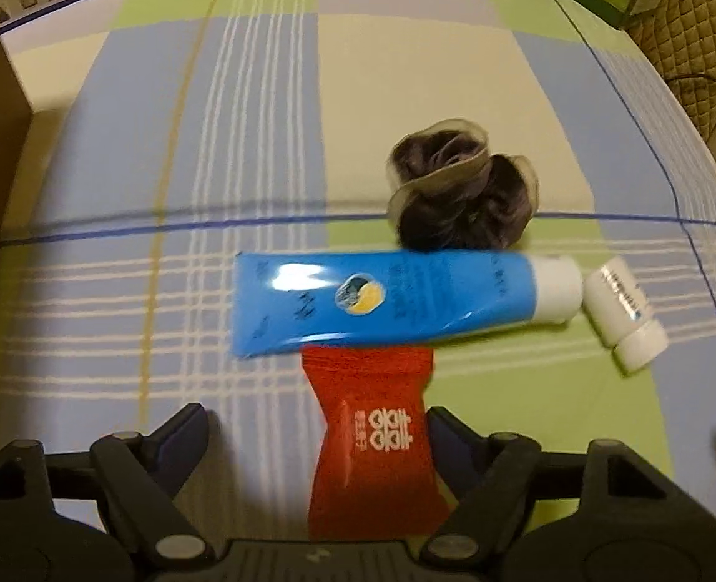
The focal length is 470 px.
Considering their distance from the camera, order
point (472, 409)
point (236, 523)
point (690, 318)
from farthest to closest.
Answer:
point (690, 318)
point (472, 409)
point (236, 523)

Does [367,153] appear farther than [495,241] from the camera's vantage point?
Yes

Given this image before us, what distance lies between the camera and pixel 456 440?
123 mm

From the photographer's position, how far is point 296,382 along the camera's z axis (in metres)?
0.169

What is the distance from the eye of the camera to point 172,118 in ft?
0.721

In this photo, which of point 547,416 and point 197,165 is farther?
point 197,165

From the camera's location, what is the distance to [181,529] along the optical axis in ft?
0.203

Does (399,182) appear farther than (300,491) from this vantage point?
Yes

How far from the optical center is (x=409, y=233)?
0.596 feet

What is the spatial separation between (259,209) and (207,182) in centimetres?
3.0

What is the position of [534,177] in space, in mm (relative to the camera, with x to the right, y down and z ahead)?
(73, -46, 179)

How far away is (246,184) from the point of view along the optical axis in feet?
0.675

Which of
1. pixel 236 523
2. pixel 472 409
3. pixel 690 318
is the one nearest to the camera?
pixel 236 523

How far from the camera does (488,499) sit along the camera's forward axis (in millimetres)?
74

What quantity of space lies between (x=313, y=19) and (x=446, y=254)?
19.9 centimetres

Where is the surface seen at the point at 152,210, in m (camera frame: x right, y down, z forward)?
(-0.092, -0.037, 0.194)

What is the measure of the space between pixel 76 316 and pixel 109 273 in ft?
0.078

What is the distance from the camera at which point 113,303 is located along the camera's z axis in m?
0.172

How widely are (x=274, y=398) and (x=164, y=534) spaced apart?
0.105 m

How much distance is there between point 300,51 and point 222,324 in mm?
179

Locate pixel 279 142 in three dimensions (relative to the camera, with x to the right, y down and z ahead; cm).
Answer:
(-3.8, -7.4, 22.0)

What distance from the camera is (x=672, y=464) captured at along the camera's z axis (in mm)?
169

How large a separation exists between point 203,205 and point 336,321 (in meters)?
0.081
